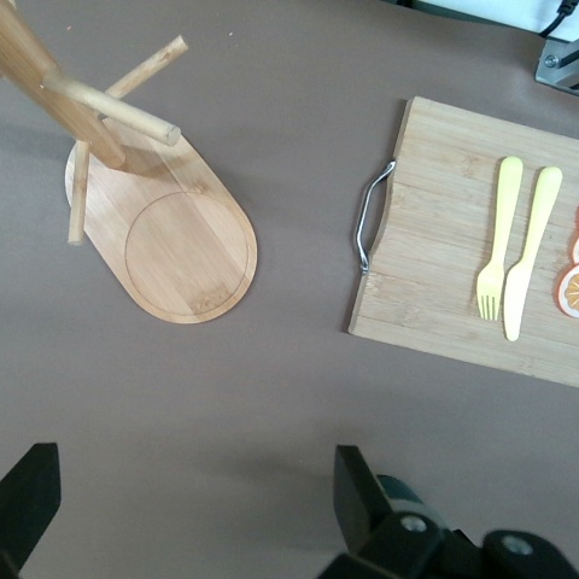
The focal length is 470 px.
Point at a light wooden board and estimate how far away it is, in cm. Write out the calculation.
Pixel: (416, 302)
Endpoints: (477, 364), (535, 131)
Apparent size = √((535 - 477)² + (364 - 131)²) = 240 px
Actual size ≈ 23.7 cm
Depth = focal length · actual size / apparent size = 470 · 23.7 / 240 = 46.4 cm
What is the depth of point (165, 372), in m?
0.476
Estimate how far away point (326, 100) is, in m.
0.460
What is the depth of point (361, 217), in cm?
46.6
